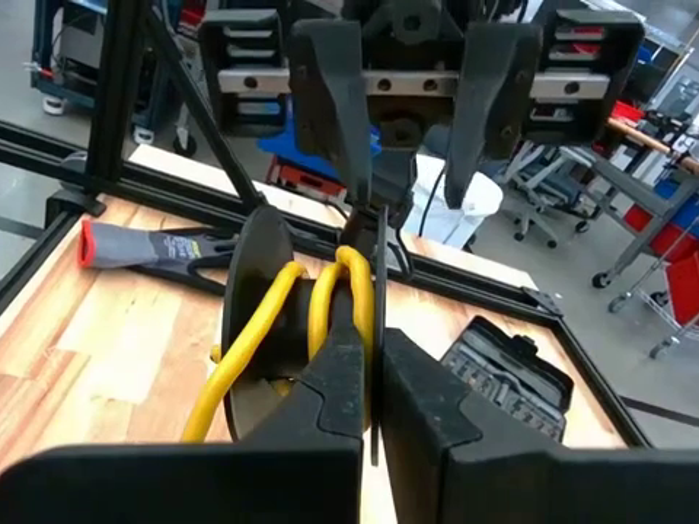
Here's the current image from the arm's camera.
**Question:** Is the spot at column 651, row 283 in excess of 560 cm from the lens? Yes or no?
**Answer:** No.

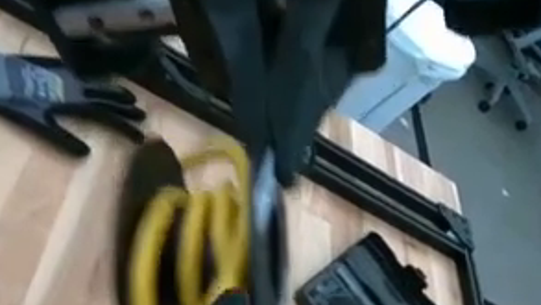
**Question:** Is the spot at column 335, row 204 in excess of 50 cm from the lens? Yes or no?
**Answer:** Yes.

